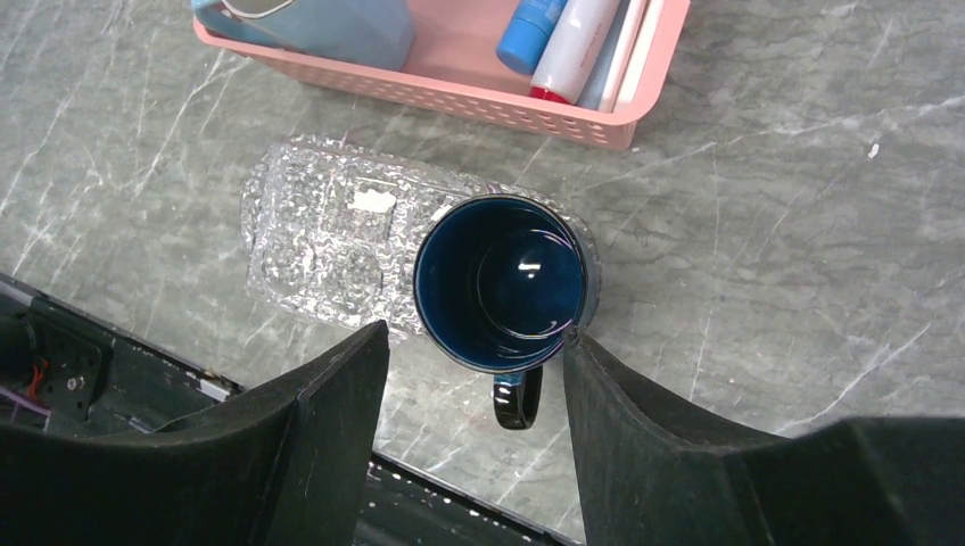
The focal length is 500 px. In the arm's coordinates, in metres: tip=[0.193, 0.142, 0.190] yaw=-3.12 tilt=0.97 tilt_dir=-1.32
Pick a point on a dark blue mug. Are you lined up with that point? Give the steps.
Dark blue mug: at (508, 279)
Going straight down, the gripper lands at: (572, 315)
Offset right in the picture ≈ -0.039 m
Offset up in the picture ≈ 0.024 m
Picture right, in the arm's axes = (cos(yaw), sin(yaw)) = (cos(-3.12), sin(-3.12)) = (-1.000, -0.022)
Picture up, in the arm's axes = (-sin(yaw), cos(yaw)) = (0.022, -1.000)
Move = offset right · picture right + offset up · picture up = -0.039 · (-1.000, -0.022) + 0.024 · (0.022, -1.000) = (0.040, -0.023) m
Target = tip + move = (0.193, 0.142) + (0.040, -0.023) = (0.233, 0.119) m
Distance to move = √(0.040² + (-0.023)²) = 0.046 m
Lined up (within 0.02 m)? 0.046 ≥ 0.02, so no
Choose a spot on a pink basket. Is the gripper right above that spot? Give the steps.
Pink basket: at (437, 84)
Going straight down, the gripper lands at: (572, 315)
Offset right in the picture ≈ -0.056 m
Offset up in the picture ≈ 0.125 m
Picture right, in the arm's axes = (cos(yaw), sin(yaw)) = (cos(-3.12), sin(-3.12)) = (-1.000, -0.022)
Picture up, in the arm's axes = (-sin(yaw), cos(yaw)) = (0.022, -1.000)
Move = offset right · picture right + offset up · picture up = -0.056 · (-1.000, -0.022) + 0.125 · (0.022, -1.000) = (0.059, -0.124) m
Target = tip + move = (0.193, 0.142) + (0.059, -0.124) = (0.252, 0.018) m
Distance to move = √(0.059² + (-0.124)²) = 0.137 m
Lined up (within 0.02 m)? 0.137 ≥ 0.02, so no
